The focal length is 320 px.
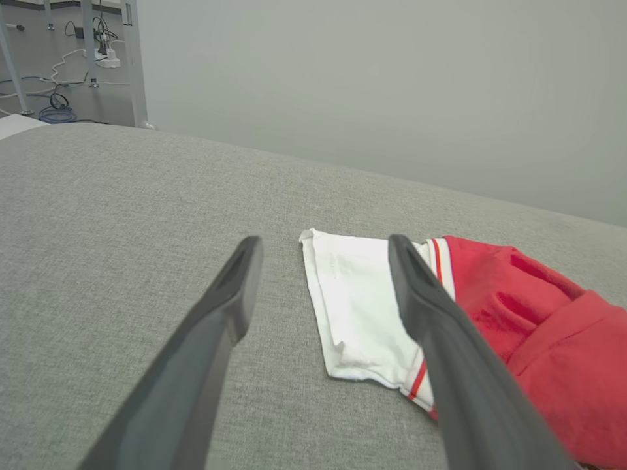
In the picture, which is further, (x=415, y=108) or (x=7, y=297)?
(x=415, y=108)

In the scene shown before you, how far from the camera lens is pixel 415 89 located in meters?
0.56

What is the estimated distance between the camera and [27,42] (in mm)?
1628

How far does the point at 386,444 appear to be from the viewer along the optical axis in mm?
174

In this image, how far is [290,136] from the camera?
0.64m

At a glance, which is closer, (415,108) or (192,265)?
(192,265)

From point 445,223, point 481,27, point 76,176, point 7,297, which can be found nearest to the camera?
point 7,297

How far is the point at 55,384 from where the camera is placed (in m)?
0.16

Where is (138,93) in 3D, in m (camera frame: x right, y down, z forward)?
(-0.345, -0.280, 0.610)

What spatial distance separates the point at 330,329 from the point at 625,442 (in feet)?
0.52

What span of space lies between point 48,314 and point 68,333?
2.0 cm

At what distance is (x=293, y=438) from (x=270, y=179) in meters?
0.25

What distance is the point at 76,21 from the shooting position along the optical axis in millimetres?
1989

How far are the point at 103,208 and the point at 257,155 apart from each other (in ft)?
0.63

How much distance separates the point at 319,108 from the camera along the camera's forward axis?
597mm

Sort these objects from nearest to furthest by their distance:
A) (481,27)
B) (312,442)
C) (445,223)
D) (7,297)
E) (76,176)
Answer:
(312,442) → (7,297) → (76,176) → (445,223) → (481,27)

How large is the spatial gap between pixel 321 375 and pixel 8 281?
0.682ft

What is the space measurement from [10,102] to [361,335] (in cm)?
150.9

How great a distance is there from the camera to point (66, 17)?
201.6cm

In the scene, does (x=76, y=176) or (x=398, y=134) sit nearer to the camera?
(x=76, y=176)

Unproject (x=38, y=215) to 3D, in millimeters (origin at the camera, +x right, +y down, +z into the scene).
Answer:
(-217, -16, 245)

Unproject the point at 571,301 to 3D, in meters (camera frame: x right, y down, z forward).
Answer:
(0.166, 0.043, 0.202)

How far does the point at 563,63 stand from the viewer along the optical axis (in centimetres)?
51.4
